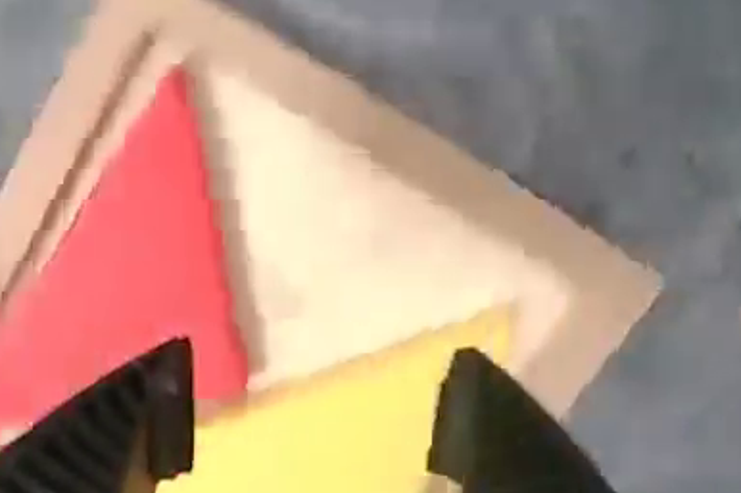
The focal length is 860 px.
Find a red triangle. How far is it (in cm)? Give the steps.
Pixel: (135, 277)
Endpoints: (55, 255), (244, 386)
Apparent size = √((244 - 55)² + (386 - 255)²) = 230 px
Physical size ≈ 4.7 cm
Depth = focal length · physical size / apparent size = 860 · 4.7 / 230 = 17.6 cm
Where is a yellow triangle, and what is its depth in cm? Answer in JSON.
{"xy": [306, 484], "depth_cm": 18.9}
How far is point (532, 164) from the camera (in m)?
0.17
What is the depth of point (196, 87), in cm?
16.7
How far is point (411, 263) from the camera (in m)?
0.18
